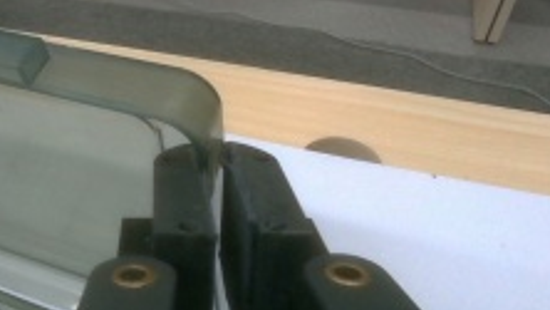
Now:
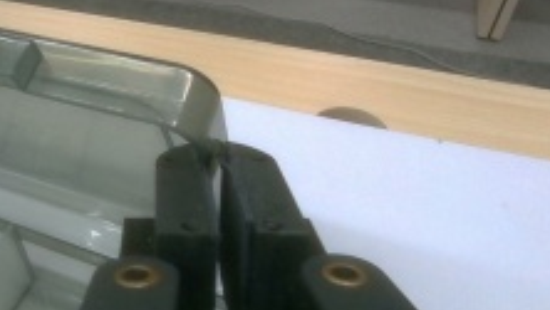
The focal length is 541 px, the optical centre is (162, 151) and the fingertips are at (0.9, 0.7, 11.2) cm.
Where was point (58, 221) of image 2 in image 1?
[34, 286]
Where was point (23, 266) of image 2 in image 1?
out of view
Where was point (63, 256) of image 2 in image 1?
out of view
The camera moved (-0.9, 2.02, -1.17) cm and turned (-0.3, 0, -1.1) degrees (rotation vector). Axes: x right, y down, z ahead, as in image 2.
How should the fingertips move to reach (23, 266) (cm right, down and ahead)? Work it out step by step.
In image 1: out of view, so can't triangulate
Estimated depth ≈ 23.6 cm
Right of the camera = (x − centre x) × depth / focal length = (23 − 162) × 23.6 / 541 = -6.1 cm
Down from the camera = (y − centre y) × depth / focal length = (266 − 151) × 23.6 / 541 = 5.0 cm
Offset = (right, down, depth) − fingertips = (-6.1, 5.0, 23.6) − (0.9, 0.7, 11.2) = (-7.0, 4.3, 12.4) cm
If I closed now, would that point be between the fingertips? no
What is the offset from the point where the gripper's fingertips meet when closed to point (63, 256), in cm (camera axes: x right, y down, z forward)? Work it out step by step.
In image 1: out of view, so can't triangulate
Estimated depth ≈ 22.3 cm
Right of the camera = (x − centre x) × depth / focal length = (63 − 162) × 22.3 / 541 = -4.1 cm
Down from the camera = (y − centre y) × depth / focal length = (256 − 151) × 22.3 / 541 = 4.3 cm
Offset = (right, down, depth) − fingertips = (-4.1, 4.3, 22.3) − (0.9, 0.7, 11.2) = (-5.0, 3.6, 11.1) cm
If I closed now, would that point be between the fingertips? no
